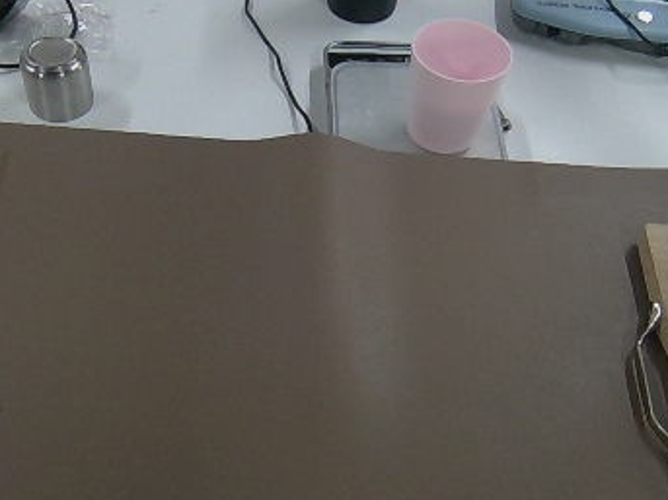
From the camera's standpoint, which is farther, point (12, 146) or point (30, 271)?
point (12, 146)

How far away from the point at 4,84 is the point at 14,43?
0.06m

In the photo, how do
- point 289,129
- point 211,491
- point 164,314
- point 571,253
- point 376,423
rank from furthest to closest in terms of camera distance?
point 289,129
point 571,253
point 164,314
point 376,423
point 211,491

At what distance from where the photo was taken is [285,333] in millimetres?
534

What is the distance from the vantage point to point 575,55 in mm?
913

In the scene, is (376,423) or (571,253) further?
(571,253)

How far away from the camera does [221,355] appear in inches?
20.49

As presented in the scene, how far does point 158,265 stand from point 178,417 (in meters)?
0.11

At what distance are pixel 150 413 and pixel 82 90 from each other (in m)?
0.39

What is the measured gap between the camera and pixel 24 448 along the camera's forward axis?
1.542 feet

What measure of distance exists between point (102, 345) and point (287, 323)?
109 mm

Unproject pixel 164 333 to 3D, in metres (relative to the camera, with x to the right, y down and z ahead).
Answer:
(-0.100, 0.049, 0.527)

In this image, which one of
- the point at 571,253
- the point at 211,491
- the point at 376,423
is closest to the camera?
the point at 211,491

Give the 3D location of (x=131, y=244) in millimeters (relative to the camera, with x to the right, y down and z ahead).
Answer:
(-128, -4, 570)

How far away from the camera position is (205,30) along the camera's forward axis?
896 millimetres

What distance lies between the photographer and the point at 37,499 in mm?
452

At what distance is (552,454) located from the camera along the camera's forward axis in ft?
1.62

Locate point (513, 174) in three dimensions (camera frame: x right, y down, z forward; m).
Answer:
(0.123, -0.052, 0.639)

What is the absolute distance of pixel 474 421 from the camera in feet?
1.66

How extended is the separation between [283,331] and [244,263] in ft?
0.19

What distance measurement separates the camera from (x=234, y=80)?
85.0 cm

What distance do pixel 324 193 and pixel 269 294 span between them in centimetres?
9.3

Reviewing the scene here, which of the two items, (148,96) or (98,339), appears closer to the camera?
(98,339)
